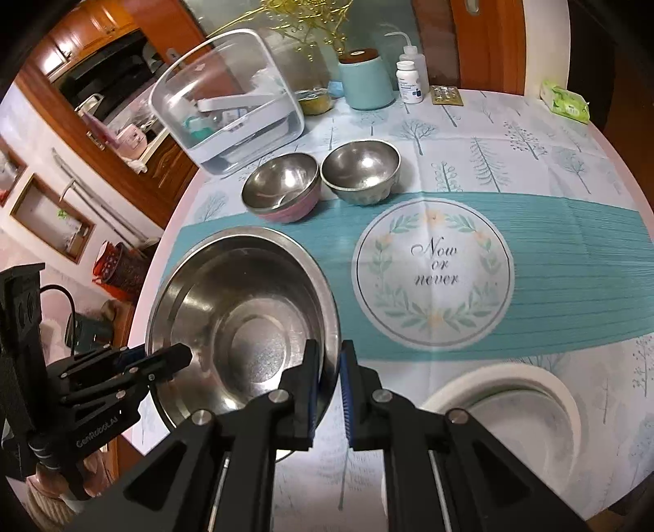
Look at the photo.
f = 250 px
Prompt: Has the point at column 374, row 267 got more than 150 mm of space between it and the camera?
Response: Yes

Prompt: Could you check which is nearer to the camera, the point at column 308, row 125 or the point at column 279, row 228?
Response: It's the point at column 279, row 228.

Prompt: Report the depth value at the point at column 498, row 266. Report lengths in millimetres.
Response: It's about 247 mm away.

Prompt: How far into the scene is the point at column 279, row 129, counting from the camera in millimetres?
Response: The point at column 279, row 129 sits about 446 mm away.

Prompt: The point at column 276, row 280 is how far from the camera in millimetres?
Response: I'd say 167 mm.

Prompt: Any idea how far the point at column 279, row 228 is from the point at column 498, row 266 in millimetres?
Response: I'd say 310 mm.

Prompt: How much distance separates the camera from the point at column 307, row 91 in millimetres?
Response: The camera is 501 mm from the point at column 307, row 91.

